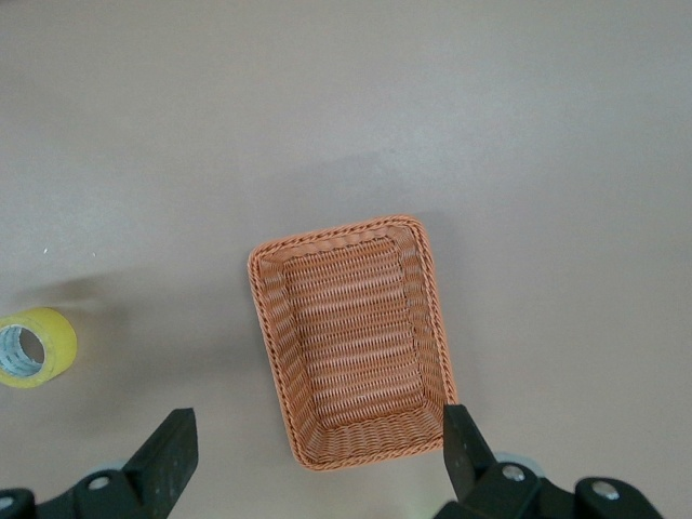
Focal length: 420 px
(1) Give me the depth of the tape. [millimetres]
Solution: about 647 mm
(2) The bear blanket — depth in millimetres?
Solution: no bear blanket visible
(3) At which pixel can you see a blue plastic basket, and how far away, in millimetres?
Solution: can't see any blue plastic basket
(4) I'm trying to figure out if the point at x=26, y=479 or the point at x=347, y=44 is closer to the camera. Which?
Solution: the point at x=347, y=44
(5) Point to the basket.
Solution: x=351, y=341
